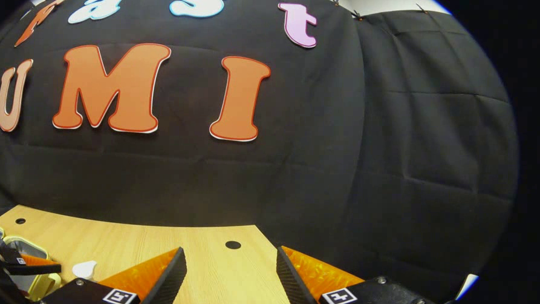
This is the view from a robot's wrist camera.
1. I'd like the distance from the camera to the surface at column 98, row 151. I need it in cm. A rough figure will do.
37 cm
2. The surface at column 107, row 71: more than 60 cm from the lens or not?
No
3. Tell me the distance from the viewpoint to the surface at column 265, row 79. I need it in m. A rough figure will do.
0.57 m
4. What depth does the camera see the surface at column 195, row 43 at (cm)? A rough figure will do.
45 cm
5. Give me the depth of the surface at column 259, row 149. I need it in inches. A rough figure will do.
24 in
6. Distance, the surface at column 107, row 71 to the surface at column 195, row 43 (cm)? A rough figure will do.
26 cm
